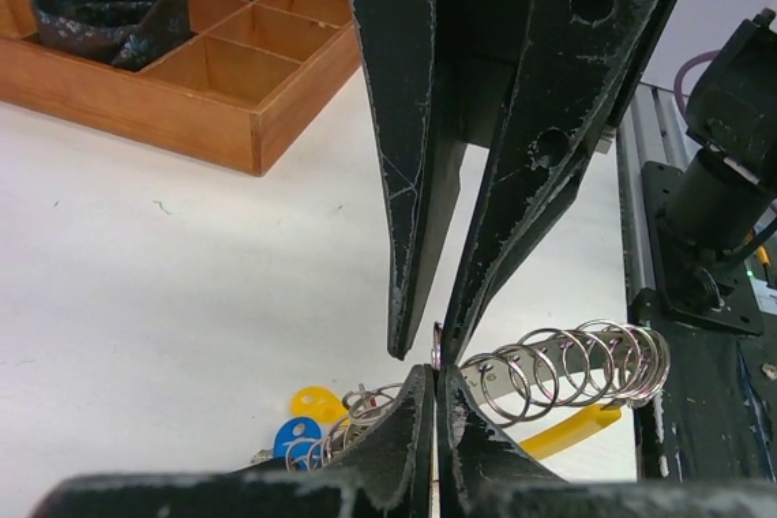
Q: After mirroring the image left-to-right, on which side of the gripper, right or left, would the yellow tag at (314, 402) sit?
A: right
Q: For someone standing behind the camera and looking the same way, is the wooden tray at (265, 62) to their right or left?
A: left
